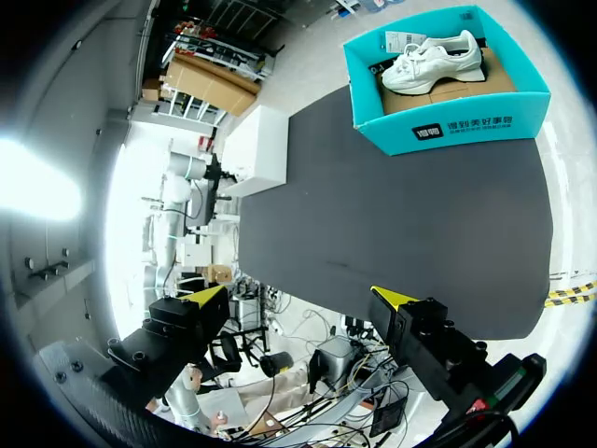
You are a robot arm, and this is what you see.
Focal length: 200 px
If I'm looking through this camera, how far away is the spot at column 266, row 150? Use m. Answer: 0.67
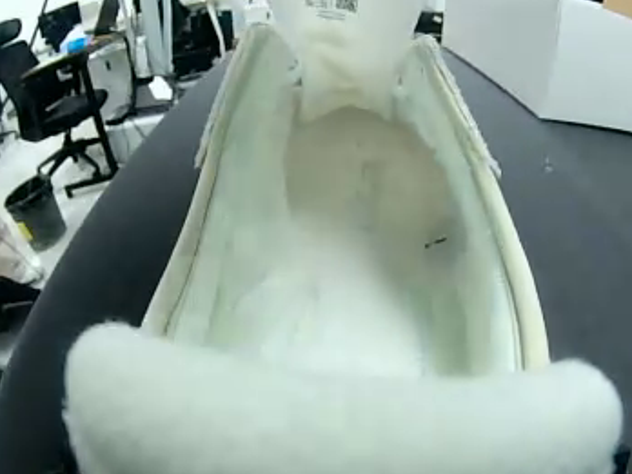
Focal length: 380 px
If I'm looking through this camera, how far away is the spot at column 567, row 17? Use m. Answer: 0.27
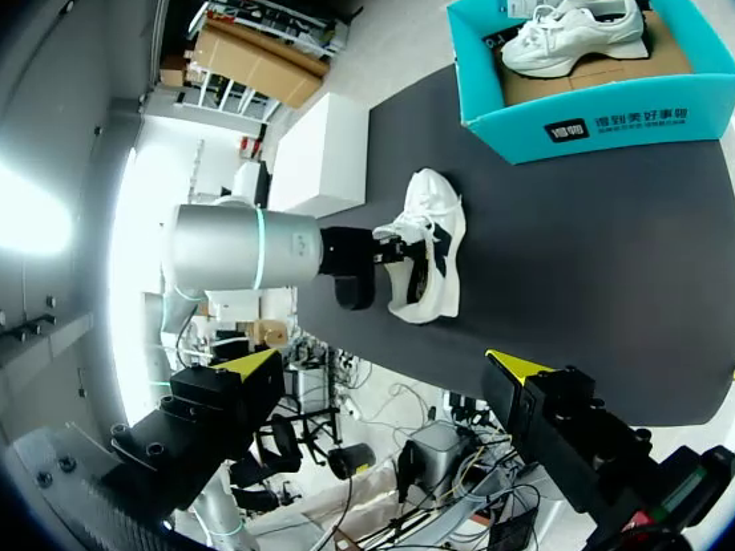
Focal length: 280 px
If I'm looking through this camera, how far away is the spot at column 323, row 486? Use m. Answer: 2.37
